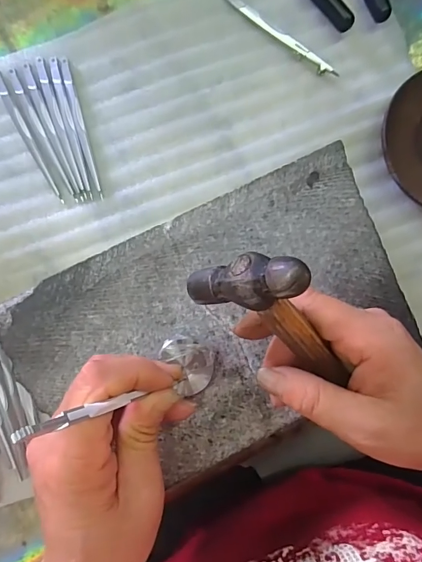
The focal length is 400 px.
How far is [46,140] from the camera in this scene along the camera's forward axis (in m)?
0.301

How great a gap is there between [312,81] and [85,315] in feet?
0.827

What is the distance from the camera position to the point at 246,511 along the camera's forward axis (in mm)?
331

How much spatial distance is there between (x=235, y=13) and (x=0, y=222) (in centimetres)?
24.1

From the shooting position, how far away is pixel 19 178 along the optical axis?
29.9 cm

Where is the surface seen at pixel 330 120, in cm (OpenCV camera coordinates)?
(9.5, -12.7, 32.4)

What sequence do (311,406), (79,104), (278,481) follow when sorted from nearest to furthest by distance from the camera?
(311,406) → (79,104) → (278,481)

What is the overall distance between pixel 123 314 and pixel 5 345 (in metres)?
0.074

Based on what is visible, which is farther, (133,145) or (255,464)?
(255,464)

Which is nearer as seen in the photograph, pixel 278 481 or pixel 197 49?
pixel 197 49

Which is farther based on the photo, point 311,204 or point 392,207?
point 392,207

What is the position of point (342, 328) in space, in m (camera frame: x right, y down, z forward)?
(0.063, 0.023, 0.197)

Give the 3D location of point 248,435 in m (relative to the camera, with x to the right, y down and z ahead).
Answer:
(0.024, 0.098, 0.257)

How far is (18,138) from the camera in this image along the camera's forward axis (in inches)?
11.92

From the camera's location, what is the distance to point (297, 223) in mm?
262

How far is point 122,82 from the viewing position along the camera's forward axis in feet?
1.012

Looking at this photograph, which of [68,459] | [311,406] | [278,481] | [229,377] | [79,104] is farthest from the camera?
[278,481]

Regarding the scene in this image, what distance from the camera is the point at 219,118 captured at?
1.039 feet

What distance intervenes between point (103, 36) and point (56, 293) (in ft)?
0.671

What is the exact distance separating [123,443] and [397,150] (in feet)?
0.958

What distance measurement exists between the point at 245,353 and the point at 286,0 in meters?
0.277

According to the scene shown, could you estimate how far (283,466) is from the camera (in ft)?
1.283

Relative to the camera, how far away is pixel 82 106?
12.00 inches
